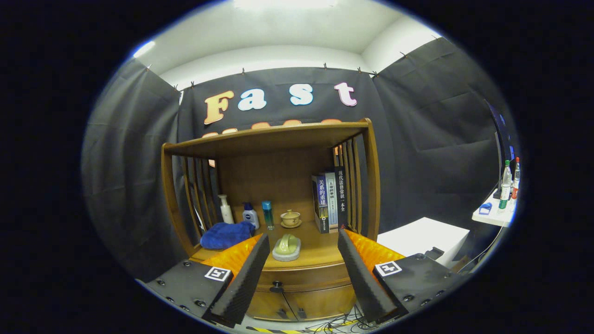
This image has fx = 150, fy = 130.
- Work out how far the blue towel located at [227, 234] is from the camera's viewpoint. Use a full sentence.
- In this image, the depth of the blue towel located at [227, 234] is roughly 0.391 metres.
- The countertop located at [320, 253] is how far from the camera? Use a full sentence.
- Seen from the camera, the countertop located at [320, 253] lies at a depth of 0.355 metres.
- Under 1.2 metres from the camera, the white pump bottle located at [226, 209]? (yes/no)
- yes
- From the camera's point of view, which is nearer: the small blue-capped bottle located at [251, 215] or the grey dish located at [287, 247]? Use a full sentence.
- Of the small blue-capped bottle located at [251, 215] and the grey dish located at [287, 247], the lower depth value goes to the grey dish.
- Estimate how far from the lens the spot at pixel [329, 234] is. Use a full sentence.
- The spot at pixel [329, 234] appears at a camera distance of 0.464 metres.
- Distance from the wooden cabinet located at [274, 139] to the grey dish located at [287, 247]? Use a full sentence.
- The distance separating the grey dish located at [287, 247] and the wooden cabinet located at [274, 139] is roughly 0.314 metres.
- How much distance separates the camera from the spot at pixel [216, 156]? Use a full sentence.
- The camera depth at the spot at pixel [216, 156] is 0.497 metres.
